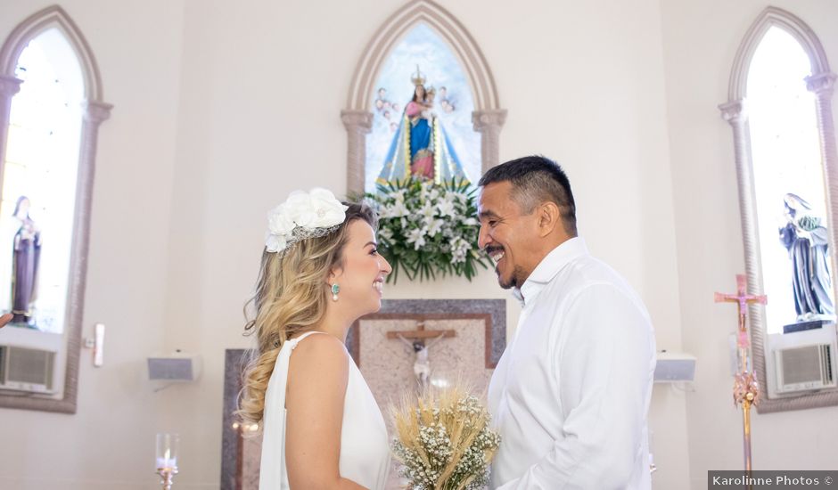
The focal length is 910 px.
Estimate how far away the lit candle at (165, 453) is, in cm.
584.8
